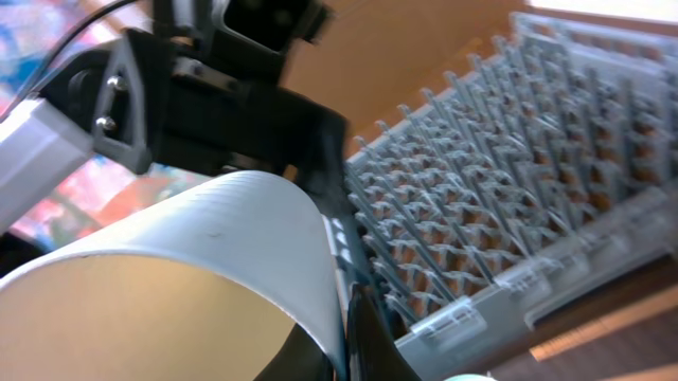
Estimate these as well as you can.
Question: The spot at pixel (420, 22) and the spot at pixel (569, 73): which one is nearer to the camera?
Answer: spot at pixel (569, 73)

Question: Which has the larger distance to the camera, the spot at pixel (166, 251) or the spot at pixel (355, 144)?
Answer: spot at pixel (355, 144)

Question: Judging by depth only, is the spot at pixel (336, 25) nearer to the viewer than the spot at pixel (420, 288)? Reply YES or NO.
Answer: NO.

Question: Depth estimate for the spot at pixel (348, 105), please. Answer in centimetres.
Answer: 88.8

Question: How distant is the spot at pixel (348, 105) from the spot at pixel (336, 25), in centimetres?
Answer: 19.1

